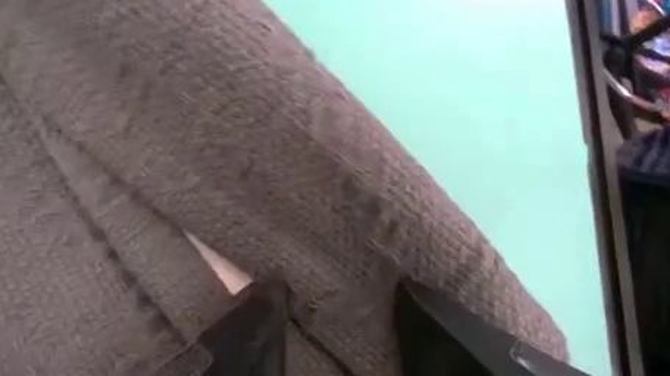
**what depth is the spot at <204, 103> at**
approximately 9.7 centimeters

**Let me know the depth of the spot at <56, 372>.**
approximately 8.8 centimeters

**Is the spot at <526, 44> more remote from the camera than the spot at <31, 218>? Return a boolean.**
true

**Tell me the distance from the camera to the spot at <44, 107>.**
approximately 9.8 centimeters

